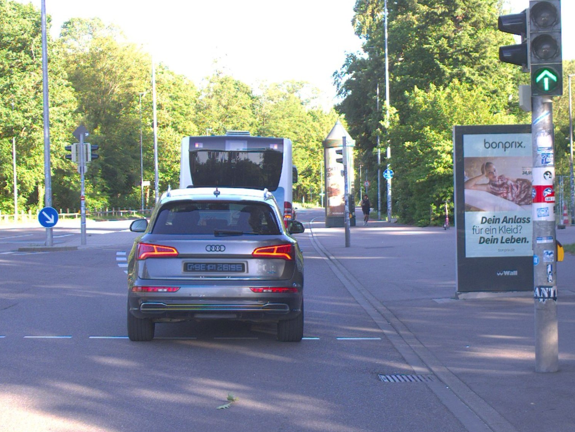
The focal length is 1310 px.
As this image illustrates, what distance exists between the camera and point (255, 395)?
1041 centimetres

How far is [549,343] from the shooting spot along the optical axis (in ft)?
44.2

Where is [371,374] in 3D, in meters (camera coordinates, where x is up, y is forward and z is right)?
(-1.43, 11.89, 0.76)

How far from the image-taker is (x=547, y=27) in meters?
10.9

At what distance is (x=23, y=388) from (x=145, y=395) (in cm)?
102

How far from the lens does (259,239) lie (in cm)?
1289

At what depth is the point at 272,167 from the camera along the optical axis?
1122 inches

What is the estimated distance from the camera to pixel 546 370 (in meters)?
11.5

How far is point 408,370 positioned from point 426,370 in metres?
0.17

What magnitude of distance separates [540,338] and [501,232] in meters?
4.54

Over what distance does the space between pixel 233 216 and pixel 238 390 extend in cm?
266

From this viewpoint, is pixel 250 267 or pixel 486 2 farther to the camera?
pixel 486 2

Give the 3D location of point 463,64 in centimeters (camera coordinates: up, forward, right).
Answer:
(866, 7572, 1017)

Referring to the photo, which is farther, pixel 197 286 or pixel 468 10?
pixel 468 10

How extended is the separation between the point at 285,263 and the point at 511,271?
623 cm

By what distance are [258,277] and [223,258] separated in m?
0.39

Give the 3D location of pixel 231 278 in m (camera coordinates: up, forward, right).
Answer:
(-0.62, 12.91, -0.55)

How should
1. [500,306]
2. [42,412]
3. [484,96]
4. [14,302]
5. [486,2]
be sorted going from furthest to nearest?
[486,2] > [484,96] > [14,302] > [500,306] > [42,412]

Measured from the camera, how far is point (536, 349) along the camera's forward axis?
1304 cm

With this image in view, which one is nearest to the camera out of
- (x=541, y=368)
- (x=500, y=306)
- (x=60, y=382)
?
(x=60, y=382)

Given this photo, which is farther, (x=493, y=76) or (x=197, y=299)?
(x=493, y=76)

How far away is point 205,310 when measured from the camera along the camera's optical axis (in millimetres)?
12802

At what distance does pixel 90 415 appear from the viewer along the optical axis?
933cm
